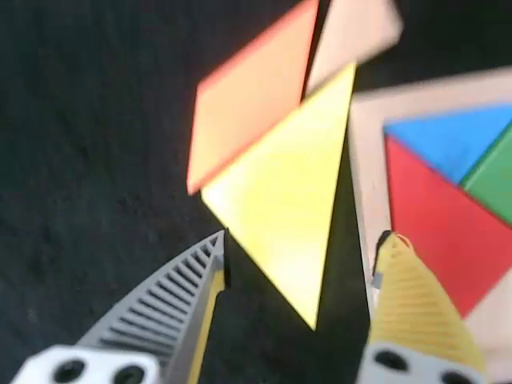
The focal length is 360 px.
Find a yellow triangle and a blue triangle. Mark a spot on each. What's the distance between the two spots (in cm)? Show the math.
Yellow triangle: at (273, 198), depth ≈ 13.3 cm
Blue triangle: at (450, 142), depth ≈ 12.6 cm
Difference in the image plane ≈ 6.4 cm
Depth difference = 13.3 - 12.6 = 0.7 cm
Distance = √(difference in the image plane² + depth difference²) = √(6.4² + 0.7²) = 6.4 cm
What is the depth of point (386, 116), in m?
0.126
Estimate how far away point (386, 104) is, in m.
0.125
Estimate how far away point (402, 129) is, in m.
0.126
